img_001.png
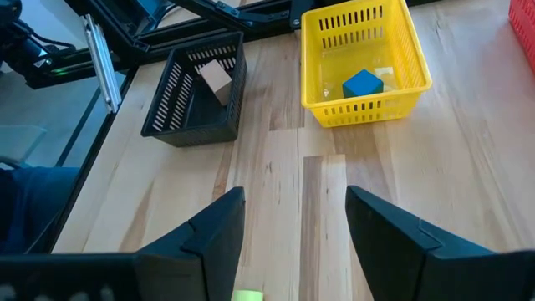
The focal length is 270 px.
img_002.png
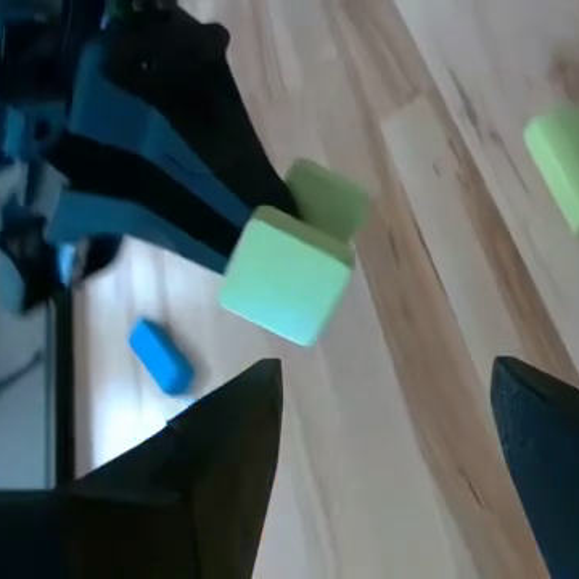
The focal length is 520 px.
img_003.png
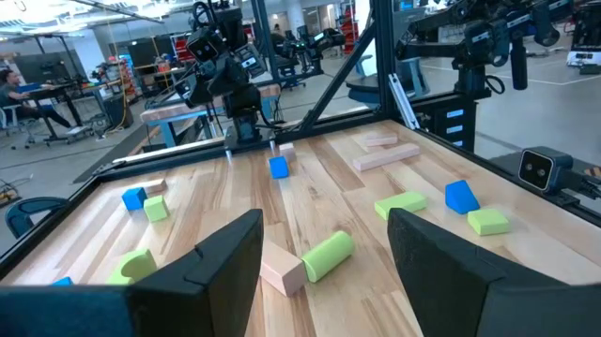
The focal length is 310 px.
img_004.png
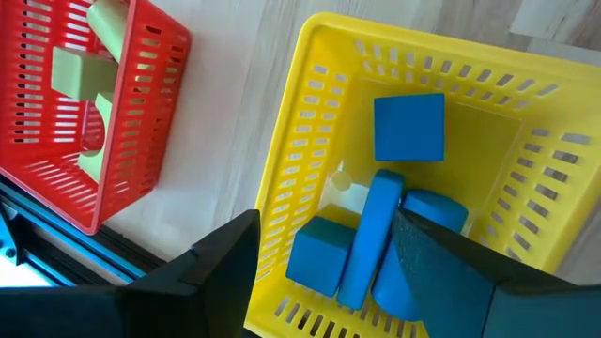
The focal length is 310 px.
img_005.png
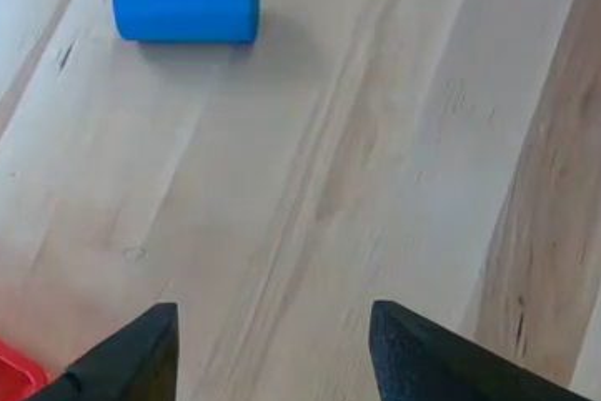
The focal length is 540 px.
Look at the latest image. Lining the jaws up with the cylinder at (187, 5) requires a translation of 30mm left and 70mm up.
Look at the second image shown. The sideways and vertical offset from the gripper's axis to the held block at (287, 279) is 26mm left and 11mm up.
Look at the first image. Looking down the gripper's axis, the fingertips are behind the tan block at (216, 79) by 276mm.
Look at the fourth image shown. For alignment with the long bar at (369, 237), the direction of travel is right.
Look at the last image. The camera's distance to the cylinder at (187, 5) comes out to 232mm.
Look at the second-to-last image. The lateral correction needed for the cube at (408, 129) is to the right.
